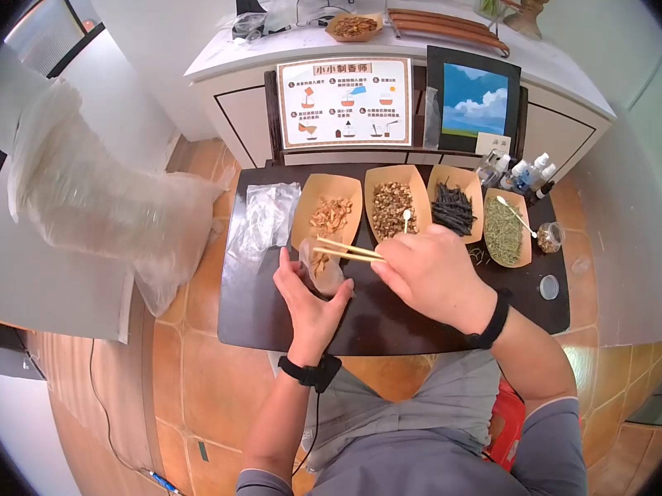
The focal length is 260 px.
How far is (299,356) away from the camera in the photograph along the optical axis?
1.205 feet

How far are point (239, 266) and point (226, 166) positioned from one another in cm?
100.2

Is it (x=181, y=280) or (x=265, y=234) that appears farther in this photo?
(x=181, y=280)

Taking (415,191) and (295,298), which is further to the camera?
(415,191)

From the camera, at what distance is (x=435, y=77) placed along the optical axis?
0.41m

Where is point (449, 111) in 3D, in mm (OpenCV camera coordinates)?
(260, -300, 458)

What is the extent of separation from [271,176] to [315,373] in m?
0.80

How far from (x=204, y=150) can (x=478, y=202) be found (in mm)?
1476

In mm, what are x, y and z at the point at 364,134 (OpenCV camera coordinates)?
(74, -252, 523)

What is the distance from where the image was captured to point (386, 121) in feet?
1.64

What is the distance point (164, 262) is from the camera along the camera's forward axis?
2.999 ft

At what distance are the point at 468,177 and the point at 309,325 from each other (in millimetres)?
431

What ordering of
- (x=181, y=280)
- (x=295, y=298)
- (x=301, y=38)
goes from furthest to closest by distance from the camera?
(x=181, y=280) → (x=301, y=38) → (x=295, y=298)

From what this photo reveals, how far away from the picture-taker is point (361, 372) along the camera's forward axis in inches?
38.36

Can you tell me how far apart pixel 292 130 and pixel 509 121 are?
52.0 cm

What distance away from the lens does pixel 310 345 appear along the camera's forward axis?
369 mm

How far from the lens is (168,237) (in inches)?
34.37

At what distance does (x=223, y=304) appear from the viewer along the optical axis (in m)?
0.47

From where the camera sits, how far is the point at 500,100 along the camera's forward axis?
41.3 centimetres

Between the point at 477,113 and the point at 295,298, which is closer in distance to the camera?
the point at 295,298

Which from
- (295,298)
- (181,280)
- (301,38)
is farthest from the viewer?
(181,280)

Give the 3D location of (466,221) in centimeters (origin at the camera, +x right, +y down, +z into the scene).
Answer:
(26.7, -5.2, 44.9)

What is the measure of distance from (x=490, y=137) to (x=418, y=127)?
7.10 inches
